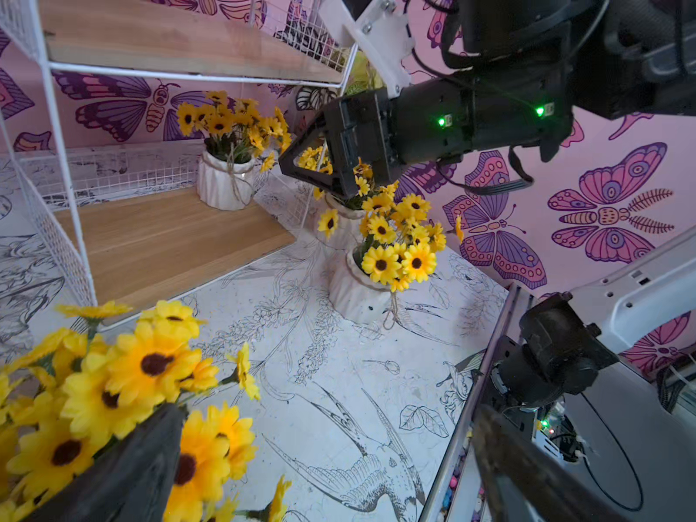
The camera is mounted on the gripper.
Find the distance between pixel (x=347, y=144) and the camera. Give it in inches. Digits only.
8.5

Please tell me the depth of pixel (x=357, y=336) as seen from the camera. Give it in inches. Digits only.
16.4

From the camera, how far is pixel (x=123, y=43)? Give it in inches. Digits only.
7.1

